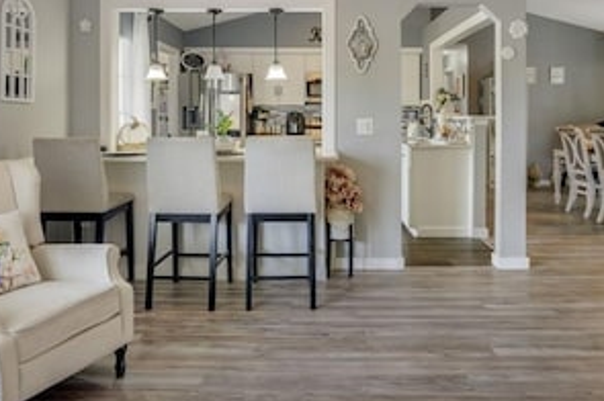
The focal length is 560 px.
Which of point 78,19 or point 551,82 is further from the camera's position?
point 551,82

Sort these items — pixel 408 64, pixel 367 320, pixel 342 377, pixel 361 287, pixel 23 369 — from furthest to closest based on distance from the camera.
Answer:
pixel 408 64, pixel 361 287, pixel 367 320, pixel 342 377, pixel 23 369

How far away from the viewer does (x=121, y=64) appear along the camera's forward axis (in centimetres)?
627

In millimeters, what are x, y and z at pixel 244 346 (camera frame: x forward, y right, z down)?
(3135, -294, 748)

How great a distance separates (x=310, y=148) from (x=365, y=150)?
3.33 feet

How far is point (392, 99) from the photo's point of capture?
4449 mm

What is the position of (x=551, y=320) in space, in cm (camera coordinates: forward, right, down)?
(343, 150, 70)

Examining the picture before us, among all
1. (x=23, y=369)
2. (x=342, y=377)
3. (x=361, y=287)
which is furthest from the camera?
(x=361, y=287)

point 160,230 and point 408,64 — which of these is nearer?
point 160,230

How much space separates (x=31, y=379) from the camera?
2.34m

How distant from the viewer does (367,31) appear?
4364 mm

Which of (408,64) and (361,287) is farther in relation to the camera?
(408,64)

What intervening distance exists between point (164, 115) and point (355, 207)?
4436 millimetres

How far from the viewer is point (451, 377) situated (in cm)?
273

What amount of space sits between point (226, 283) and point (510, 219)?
2281 mm

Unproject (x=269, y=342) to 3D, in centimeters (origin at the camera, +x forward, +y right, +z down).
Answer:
(319, -17, 74)

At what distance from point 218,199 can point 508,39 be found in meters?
2.60

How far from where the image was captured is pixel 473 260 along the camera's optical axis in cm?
477

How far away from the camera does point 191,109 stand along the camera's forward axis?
28.4ft

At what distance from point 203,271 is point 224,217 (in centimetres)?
47

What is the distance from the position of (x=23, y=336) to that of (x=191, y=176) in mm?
1547

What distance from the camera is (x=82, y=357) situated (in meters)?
2.57

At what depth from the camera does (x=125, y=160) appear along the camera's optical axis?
4230 mm
